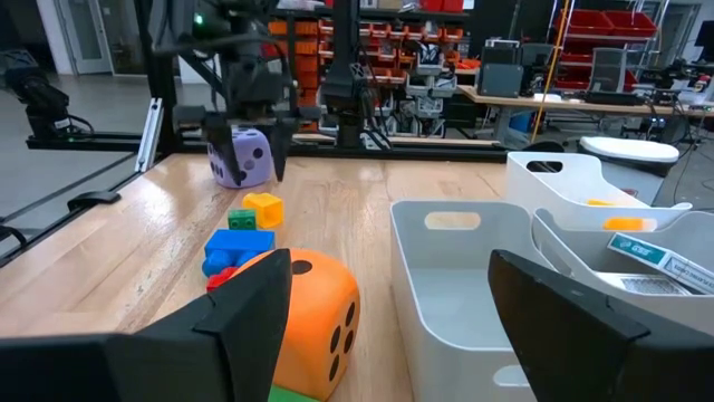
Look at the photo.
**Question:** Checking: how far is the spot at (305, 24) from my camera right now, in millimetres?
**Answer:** 2481

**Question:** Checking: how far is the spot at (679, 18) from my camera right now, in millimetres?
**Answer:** 4406

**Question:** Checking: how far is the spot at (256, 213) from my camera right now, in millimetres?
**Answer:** 422

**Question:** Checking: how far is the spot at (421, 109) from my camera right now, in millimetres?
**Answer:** 2299

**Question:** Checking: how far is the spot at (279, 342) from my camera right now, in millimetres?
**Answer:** 92

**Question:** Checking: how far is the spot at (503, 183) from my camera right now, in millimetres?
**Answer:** 635

